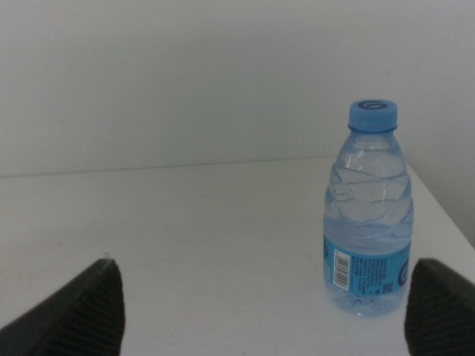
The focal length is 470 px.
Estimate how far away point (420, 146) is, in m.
0.659
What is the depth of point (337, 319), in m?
0.366
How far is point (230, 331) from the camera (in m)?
0.358
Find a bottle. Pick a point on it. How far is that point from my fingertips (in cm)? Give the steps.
Where the fingertips would meet: pixel (266, 293), depth ≈ 11.9 cm
Bottle: pixel (368, 210), depth ≈ 33.5 cm
Ahead = object depth - fingertip depth = 33.5 - 11.9 = 21.6 cm
Right of the fingertips ≈ 8.5 cm
Down from the fingertips ≈ -0.2 cm
Distance = √(ahead² + right² + down²) = √(21.6² + 8.5² + (-0.2)²) = 23.2 cm
